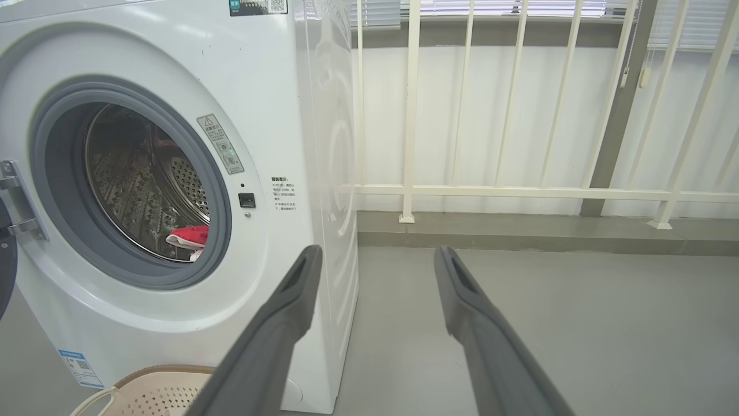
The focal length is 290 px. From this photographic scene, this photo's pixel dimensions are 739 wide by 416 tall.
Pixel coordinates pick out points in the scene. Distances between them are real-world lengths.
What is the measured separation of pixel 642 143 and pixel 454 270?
1536 millimetres

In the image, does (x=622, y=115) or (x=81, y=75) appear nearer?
(x=81, y=75)

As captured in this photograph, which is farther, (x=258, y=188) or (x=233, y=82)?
(x=258, y=188)

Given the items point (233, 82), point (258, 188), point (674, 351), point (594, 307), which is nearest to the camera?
point (233, 82)

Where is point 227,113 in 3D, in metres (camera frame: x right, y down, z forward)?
(-0.169, -0.139, 0.342)

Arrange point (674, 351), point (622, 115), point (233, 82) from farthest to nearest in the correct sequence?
point (622, 115)
point (674, 351)
point (233, 82)

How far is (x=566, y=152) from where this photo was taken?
126.3cm

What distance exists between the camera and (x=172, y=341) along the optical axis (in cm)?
50.5

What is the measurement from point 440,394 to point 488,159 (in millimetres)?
1007

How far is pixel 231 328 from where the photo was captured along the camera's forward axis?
1.570ft

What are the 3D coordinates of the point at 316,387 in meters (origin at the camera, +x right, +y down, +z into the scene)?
(-0.095, 0.296, 0.522)

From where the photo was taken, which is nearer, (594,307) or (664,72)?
(594,307)

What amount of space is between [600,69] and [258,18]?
1422mm

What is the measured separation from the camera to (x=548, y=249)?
1196 mm

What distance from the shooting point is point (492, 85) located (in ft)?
3.793

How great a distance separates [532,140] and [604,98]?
13.38 inches

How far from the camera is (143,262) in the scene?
1.707 ft

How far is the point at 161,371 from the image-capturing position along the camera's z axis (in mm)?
519

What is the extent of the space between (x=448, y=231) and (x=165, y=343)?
1.040 m

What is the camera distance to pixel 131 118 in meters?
0.650

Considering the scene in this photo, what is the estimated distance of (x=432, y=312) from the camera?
0.860 m

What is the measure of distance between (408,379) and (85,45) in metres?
0.799

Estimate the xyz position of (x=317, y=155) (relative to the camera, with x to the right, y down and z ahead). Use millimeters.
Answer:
(-72, -102, 401)
